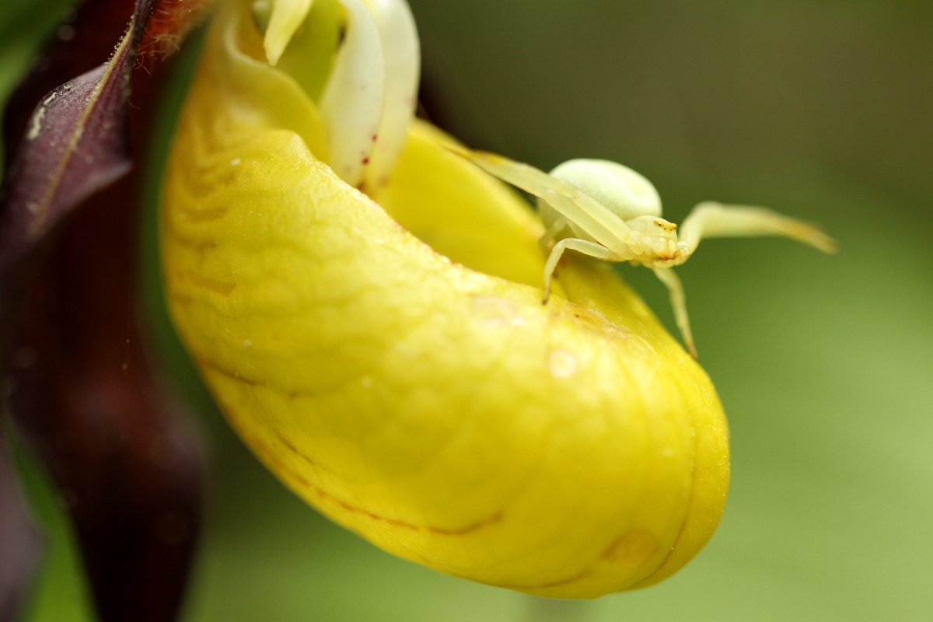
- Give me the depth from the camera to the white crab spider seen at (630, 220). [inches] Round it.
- 2 in
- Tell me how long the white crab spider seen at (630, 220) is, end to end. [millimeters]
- 18 mm
